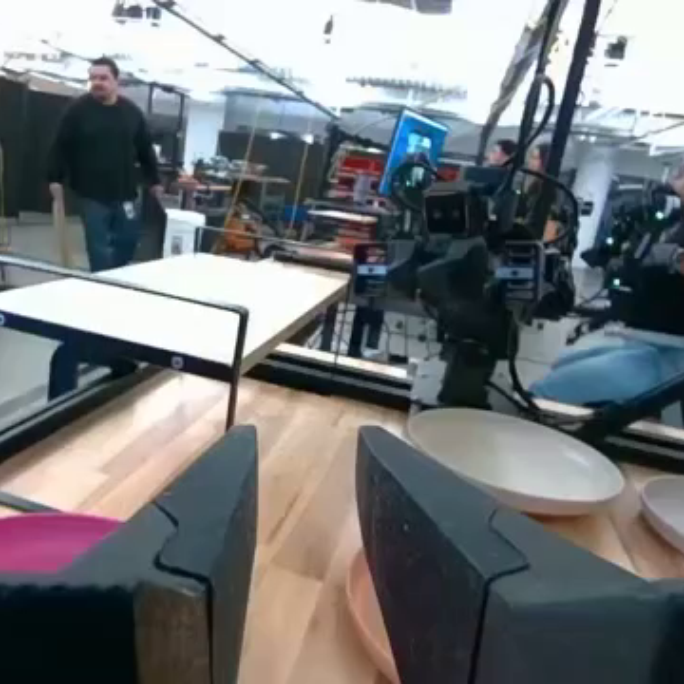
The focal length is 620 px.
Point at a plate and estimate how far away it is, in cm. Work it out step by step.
Position in the image: (548, 475)
Opposite edges: (412, 416), (608, 500)
Size in pixels = sqrt((608 - 412)^2 + (500 - 416)^2) = 213 px
Actual size: about 20.4 cm
Distance from the camera = focal length * actual size / size in pixels = 620 * 20.4 / 213 = 59.4 cm
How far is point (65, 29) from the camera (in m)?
4.492
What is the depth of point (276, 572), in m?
0.413
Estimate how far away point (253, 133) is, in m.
4.405
